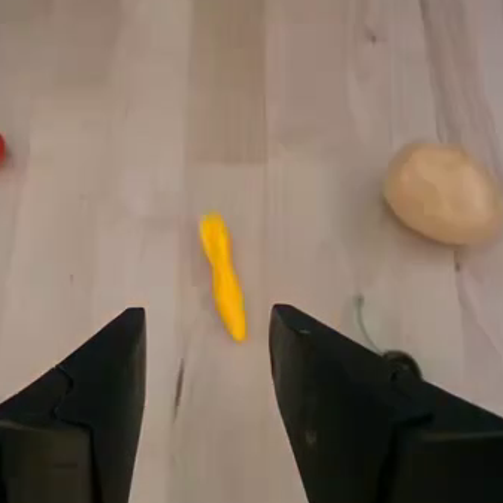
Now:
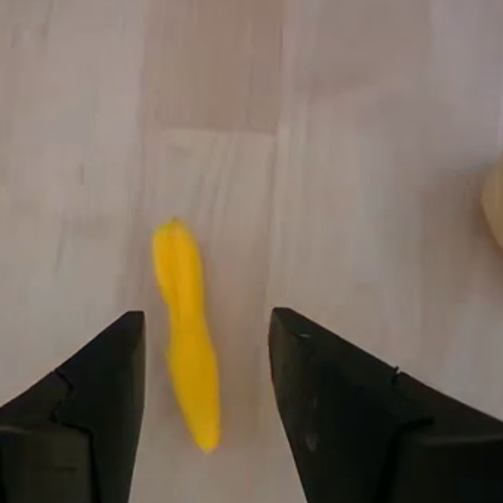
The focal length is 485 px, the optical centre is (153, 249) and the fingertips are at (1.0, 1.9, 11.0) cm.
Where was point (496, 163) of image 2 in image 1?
[387, 171]
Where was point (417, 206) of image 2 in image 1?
[349, 199]
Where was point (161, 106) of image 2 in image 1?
[197, 150]
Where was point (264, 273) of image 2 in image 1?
[265, 242]
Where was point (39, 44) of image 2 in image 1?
[123, 117]
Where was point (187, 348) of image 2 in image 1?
[224, 283]
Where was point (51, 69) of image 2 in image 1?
[131, 132]
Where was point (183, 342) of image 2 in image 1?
[221, 280]
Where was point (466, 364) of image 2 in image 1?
[386, 291]
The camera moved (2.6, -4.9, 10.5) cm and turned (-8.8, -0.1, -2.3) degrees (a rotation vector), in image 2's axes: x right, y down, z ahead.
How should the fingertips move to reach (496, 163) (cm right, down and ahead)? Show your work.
In image 1: (387, 171)
Lens distortion: small
Corrected for the turn = (387, 171) rotated by (8.8, 0.1, 2.3) degrees = (401, 102)
Parallax in x = 401 - 496 = -95 px
Pixels from centre = 401 - 153 = 248 px
Depth = (focal length · move right - pixels from centre · move ahead) / parallax = (485 · 2.6 - 248 · 10.5) / (-95) = (1261 - 2604) / (-95) = -1343 / (-95) = 14.1 cm
Right of the camera = (x - centre x) · depth / focal length = (496 - 153) · 14.1 / 485 = 10.0 cm
Down from the camera = (y - centre y) · depth / focal length = (163 - 249) · 14.1 / 485 = -2.5 cm
From the fingertips = (right, down, depth) - fingertips = (10.0, -2.5, 14.1) - (1.0, 1.9, 11.0) = (9.0, -4.4, 3.1) cm
Between the fingers? no
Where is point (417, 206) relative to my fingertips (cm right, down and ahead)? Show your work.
In image 1: (349, 199)
Lens distortion: small
Corrected for the turn = (349, 199) rotated by (8.8, 0.1, 2.3) degrees = (359, 130)
Parallax in y = 130 - 206 = -76 px
Pixels from centre = 130 - 249 = -119 px
Depth = (focal length · move down - pixels from centre · move ahead) / parallax = (485 · (-4.9) - (-119) · 10.5) / (-76) = (-2376.5 - (-1249.5)) / (-76) = -1127 / (-76) = 14.8 cm
Right of the camera = (x - centre x) · depth / focal length = (417 - 153) · 14.8 / 485 = 8.1 cm
Down from the camera = (y - centre y) · depth / focal length = (206 - 249) · 14.8 / 485 = -1.3 cm
From the fingertips = (right, down, depth) - fingertips = (8.1, -1.3, 14.8) - (1.0, 1.9, 11.0) = (7.1, -3.2, 3.8) cm
Between the fingers? no
